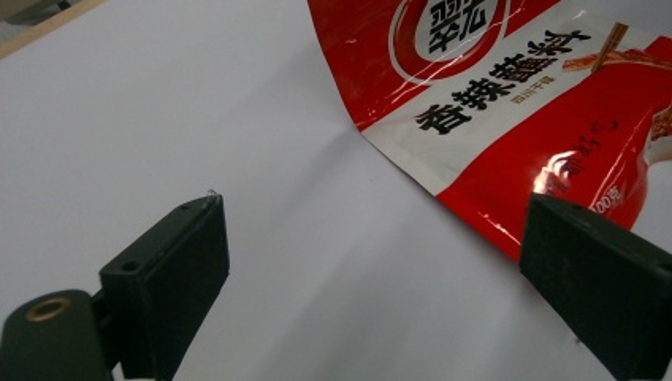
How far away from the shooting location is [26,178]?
21.1cm

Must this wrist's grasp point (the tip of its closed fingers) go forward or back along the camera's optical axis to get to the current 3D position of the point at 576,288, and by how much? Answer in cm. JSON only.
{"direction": "back", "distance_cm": 3.6}

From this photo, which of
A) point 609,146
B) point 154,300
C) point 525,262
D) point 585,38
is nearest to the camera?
point 154,300

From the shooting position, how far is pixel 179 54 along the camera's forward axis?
26.4 cm

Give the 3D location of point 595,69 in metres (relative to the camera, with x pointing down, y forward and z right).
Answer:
(-0.065, 0.184, 0.139)

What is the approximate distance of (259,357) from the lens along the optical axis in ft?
0.45

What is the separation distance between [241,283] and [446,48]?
171 mm

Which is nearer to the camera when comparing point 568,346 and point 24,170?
point 568,346

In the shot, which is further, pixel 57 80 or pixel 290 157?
pixel 57 80

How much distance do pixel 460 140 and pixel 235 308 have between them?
0.443 feet

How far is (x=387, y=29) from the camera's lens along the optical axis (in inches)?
6.90

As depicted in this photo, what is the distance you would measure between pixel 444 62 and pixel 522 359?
15.8 centimetres

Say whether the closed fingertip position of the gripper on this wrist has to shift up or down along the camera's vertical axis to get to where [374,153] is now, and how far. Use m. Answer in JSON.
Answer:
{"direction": "up", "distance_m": 0.028}

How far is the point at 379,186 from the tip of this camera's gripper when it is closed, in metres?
0.06

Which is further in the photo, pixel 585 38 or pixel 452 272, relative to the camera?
pixel 585 38

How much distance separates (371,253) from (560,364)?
0.261ft

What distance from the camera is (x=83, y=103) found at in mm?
245

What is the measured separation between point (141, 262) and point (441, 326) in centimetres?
11.2

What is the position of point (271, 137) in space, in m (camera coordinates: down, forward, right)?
(-0.031, 0.203, -0.038)

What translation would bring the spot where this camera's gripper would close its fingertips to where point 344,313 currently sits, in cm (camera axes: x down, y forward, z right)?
(4.3, 2.8, -0.6)

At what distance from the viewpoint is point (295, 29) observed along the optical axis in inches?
10.35

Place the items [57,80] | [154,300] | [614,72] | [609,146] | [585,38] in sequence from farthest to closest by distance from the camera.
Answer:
[57,80] > [585,38] > [614,72] > [609,146] > [154,300]

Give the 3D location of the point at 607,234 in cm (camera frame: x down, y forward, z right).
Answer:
(0.9, 7.2, 5.7)

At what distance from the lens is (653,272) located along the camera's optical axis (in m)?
0.06

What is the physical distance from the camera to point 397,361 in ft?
0.42

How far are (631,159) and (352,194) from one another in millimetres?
123

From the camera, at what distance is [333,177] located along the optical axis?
0.594 feet
